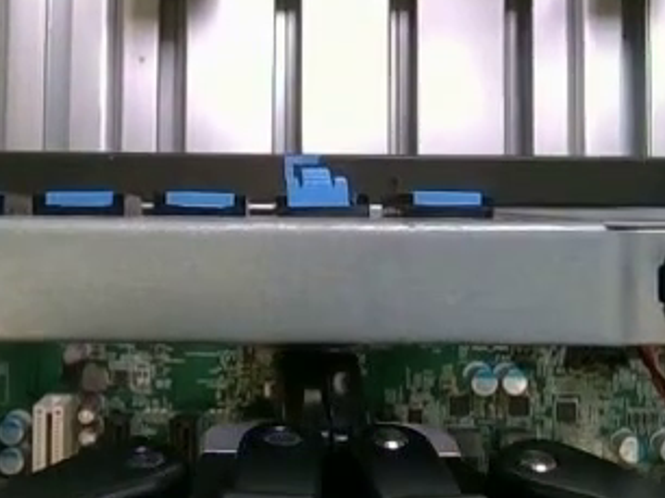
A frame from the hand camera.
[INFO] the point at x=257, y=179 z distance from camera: 0.27 metres
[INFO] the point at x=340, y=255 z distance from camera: 0.12 metres
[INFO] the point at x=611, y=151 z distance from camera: 0.30 metres
